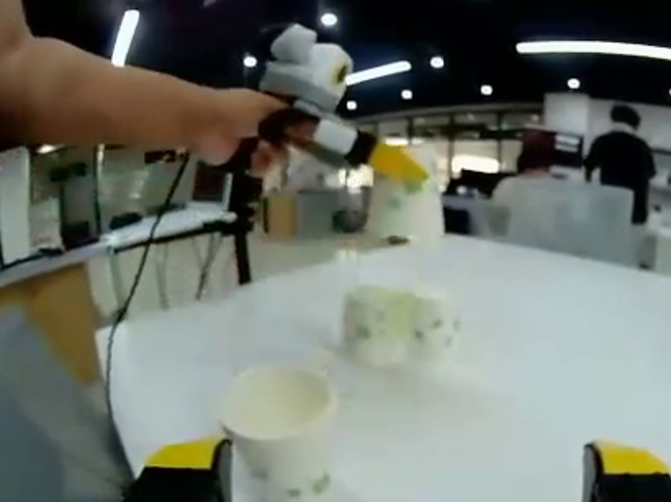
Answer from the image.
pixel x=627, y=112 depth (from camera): 1625 millimetres
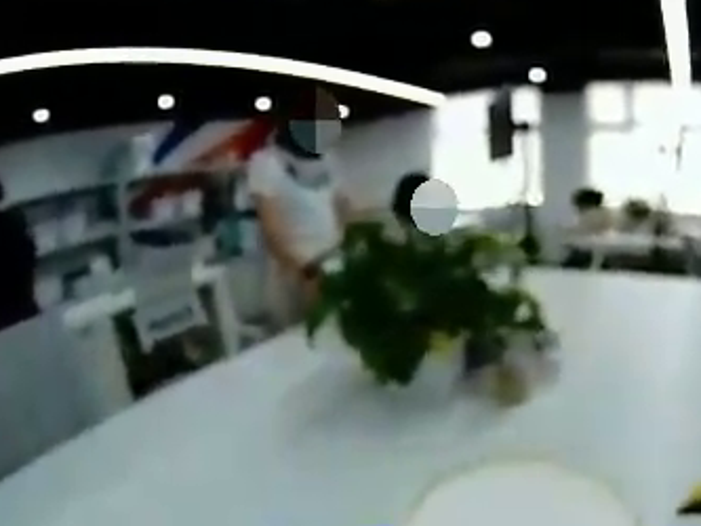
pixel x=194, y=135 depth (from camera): 5369 millimetres
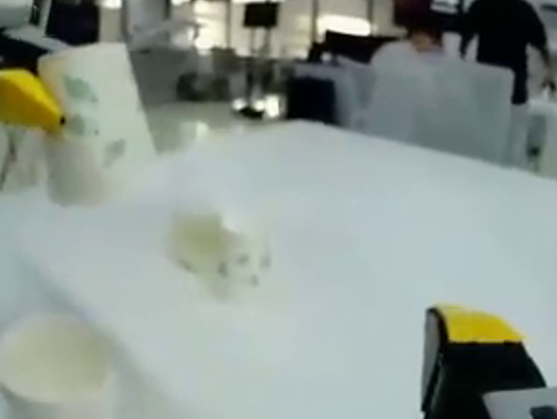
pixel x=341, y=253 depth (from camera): 549 millimetres
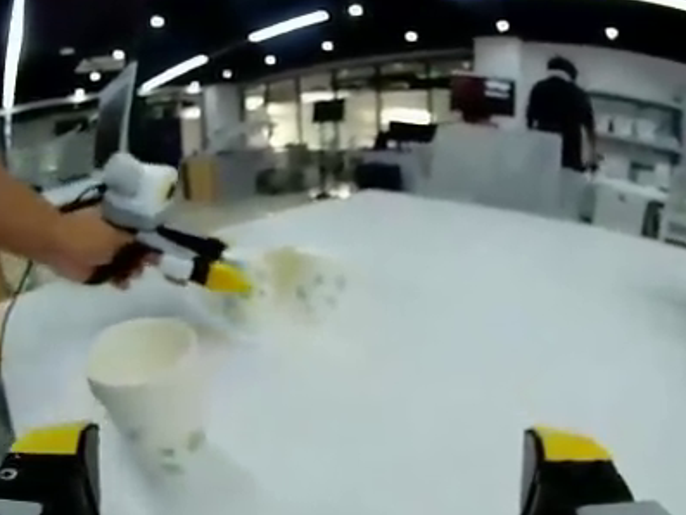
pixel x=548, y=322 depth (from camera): 405 millimetres
